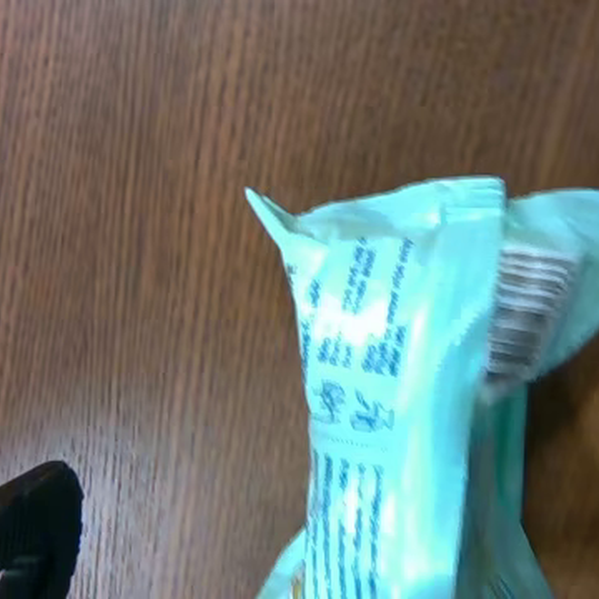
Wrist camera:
Horizontal and vertical move so the jaws point at the pale green packet at (393,255) in millimetres? Format: JSON Count right and up as positive. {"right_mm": 3, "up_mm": 37}
